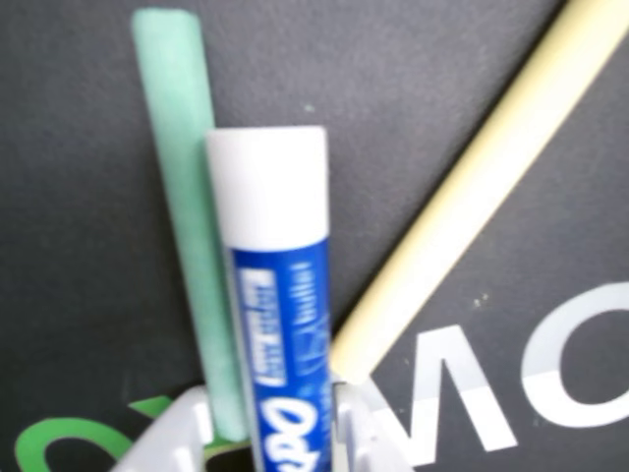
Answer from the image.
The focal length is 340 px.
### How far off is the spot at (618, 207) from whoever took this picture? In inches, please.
2.6 in

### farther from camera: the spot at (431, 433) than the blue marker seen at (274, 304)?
yes

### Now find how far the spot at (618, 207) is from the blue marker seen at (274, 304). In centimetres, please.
6.9 cm

